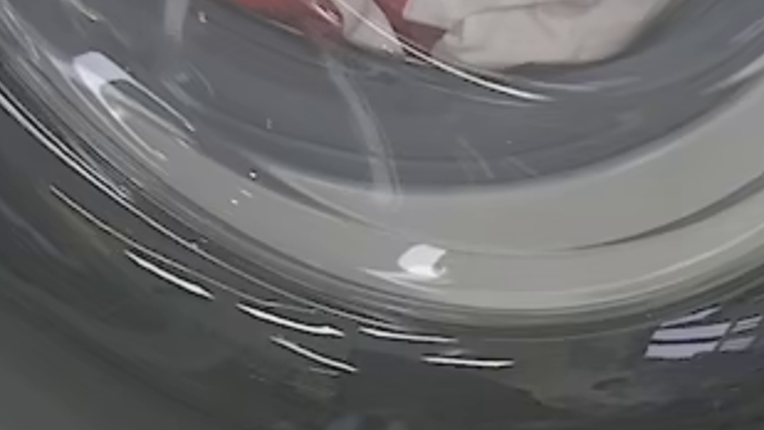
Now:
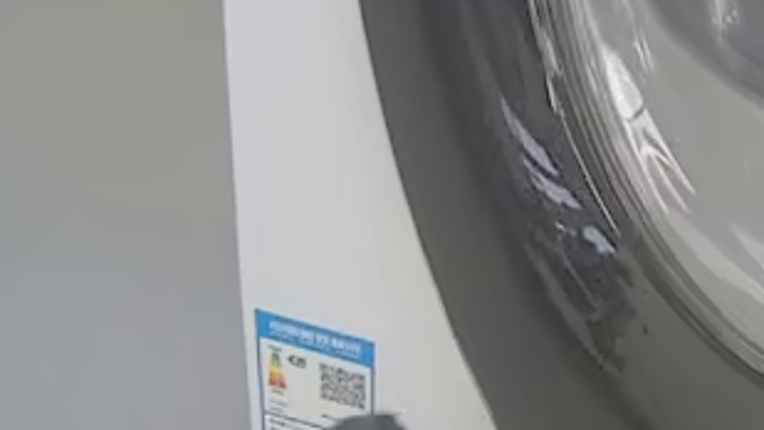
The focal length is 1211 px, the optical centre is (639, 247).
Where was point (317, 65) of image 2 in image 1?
out of view
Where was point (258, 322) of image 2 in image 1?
out of view
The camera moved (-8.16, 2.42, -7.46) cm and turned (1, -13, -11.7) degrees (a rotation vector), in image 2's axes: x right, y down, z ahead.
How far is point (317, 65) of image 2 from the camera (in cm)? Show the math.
In image 1: out of view, so can't triangulate
Depth ≈ 53.0 cm
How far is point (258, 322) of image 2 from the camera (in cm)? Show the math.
In image 1: out of view, so can't triangulate
Depth ≈ 63.5 cm
